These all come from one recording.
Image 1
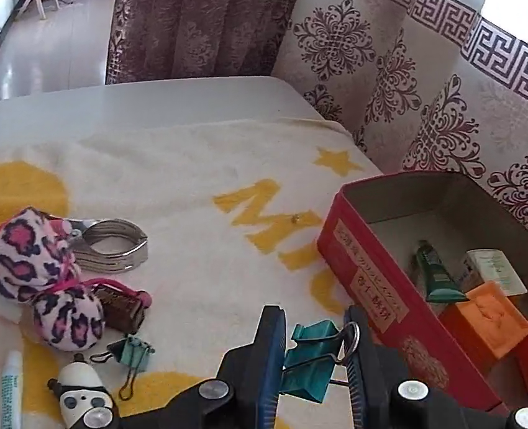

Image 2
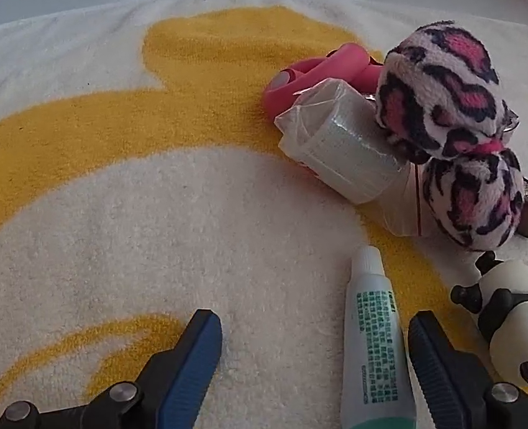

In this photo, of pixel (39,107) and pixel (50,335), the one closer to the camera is pixel (50,335).
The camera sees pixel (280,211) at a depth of 155 millimeters.
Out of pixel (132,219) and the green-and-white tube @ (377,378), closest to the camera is the green-and-white tube @ (377,378).
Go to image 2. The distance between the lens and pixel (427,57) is 102 millimeters.
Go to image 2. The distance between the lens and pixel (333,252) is 145 millimeters.
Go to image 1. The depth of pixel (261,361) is 87 millimeters.
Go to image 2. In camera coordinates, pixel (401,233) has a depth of 140 millimeters.
